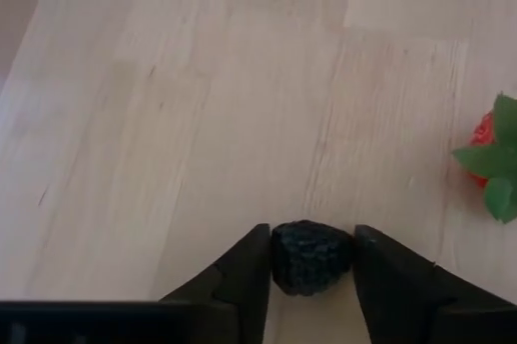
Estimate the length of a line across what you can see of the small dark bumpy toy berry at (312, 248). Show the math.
Actual span ≈ 2.0 cm
Opposite edges: (312, 221), (312, 294)
Span in pixels = 294 − 221 = 73 px
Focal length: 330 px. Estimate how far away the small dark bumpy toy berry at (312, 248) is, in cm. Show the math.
Distance = focal length × actual span ÷ span in pixels = 330 × 2.0 ÷ 73 = 9.0 cm
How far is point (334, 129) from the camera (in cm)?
10.7
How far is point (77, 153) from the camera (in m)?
0.12
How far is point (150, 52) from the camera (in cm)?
12.2
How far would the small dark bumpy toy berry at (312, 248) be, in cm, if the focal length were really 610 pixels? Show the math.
Distance = focal length × actual span ÷ span in pixels = 610 × 2.0 ÷ 73 = 16.7 cm
